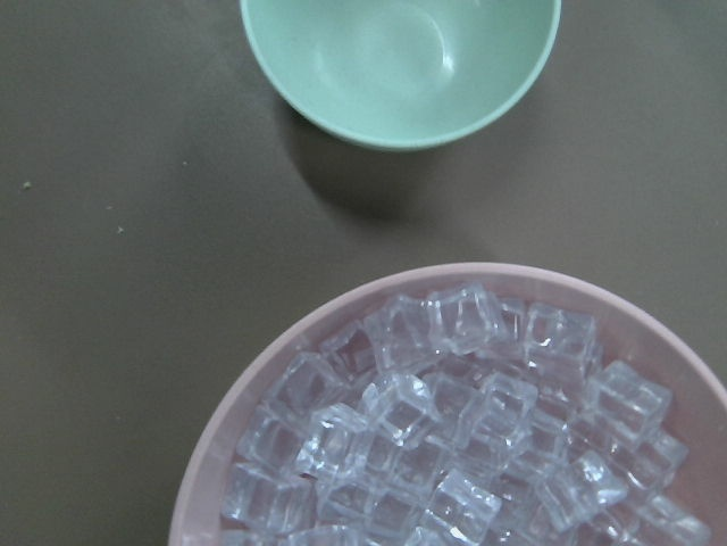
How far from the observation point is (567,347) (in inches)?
8.00

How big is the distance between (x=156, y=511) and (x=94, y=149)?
0.185m

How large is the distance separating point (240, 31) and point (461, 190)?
0.468ft

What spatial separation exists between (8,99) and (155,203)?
0.093 meters

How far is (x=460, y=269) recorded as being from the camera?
179mm

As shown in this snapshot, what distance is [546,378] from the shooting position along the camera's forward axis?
21.3 centimetres

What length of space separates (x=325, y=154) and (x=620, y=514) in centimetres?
21.2

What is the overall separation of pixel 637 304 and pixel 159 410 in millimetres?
252

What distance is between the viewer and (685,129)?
0.280m

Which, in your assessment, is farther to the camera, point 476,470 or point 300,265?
point 300,265

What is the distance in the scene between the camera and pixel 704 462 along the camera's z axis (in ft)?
0.646

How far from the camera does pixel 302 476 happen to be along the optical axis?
0.666 feet

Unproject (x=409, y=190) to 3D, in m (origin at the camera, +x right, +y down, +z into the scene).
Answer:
(0.023, -0.042, 0.274)

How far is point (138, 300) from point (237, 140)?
9.6 centimetres

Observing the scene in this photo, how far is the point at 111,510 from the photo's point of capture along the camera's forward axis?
10.24 inches

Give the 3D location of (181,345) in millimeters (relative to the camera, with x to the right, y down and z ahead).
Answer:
(-93, 37, 266)

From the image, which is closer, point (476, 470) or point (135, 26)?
point (476, 470)

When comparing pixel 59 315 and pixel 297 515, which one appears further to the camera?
pixel 59 315

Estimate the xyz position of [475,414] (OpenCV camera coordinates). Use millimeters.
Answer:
(45, 58, 214)

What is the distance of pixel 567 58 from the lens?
0.280 meters

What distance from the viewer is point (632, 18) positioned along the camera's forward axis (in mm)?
283
